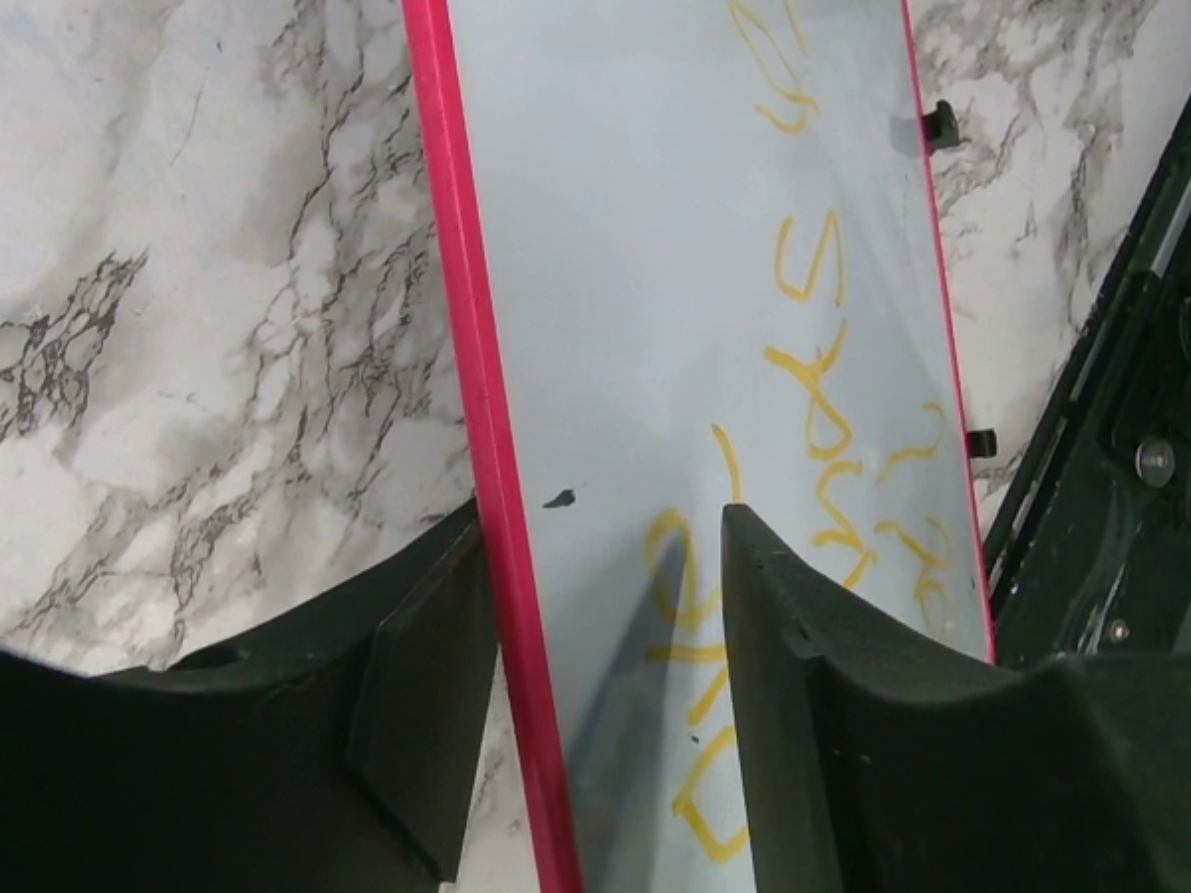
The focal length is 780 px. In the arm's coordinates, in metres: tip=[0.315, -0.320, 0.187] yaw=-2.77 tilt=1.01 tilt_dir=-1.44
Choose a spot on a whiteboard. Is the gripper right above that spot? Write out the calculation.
Whiteboard: pixel (677, 163)
Where the gripper would land: (607, 524)
Offset right in the picture ≈ 0.019 m
Offset up in the picture ≈ 0.077 m
Picture right, in the arm's axes = (cos(yaw), sin(yaw)) = (cos(-2.77), sin(-2.77)) = (-0.932, -0.363)
Picture up, in the arm's axes = (-sin(yaw), cos(yaw)) = (0.363, -0.932)
Move = offset right · picture right + offset up · picture up = 0.019 · (-0.932, -0.363) + 0.077 · (0.363, -0.932) = (0.010, -0.079) m
Goal = tip + move = (0.315, -0.320) + (0.010, -0.079) = (0.325, -0.399) m
Length of the move = √(0.010² + (-0.079)²) = 0.080 m
Lined up (within 0.02 m)? 0.080 ≥ 0.02, so no
